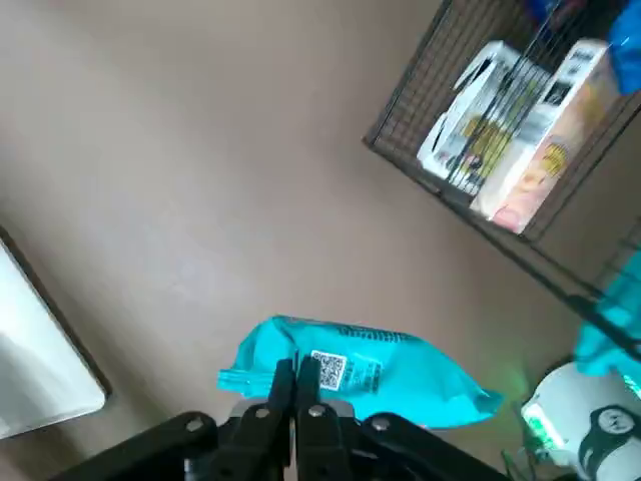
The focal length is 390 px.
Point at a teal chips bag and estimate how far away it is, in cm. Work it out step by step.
Pixel: (381, 368)
Edges: (236, 351), (501, 395)
Span in the image = sqrt((501 - 236)**2 + (395 - 351)**2) = 269 px
Physical span ~ 11.5 cm
Depth = focal length * physical span / span in the image = 390 * 11.5 / 269 = 16.7 cm
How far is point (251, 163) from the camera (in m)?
0.531
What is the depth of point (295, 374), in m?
0.135
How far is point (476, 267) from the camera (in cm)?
58.0
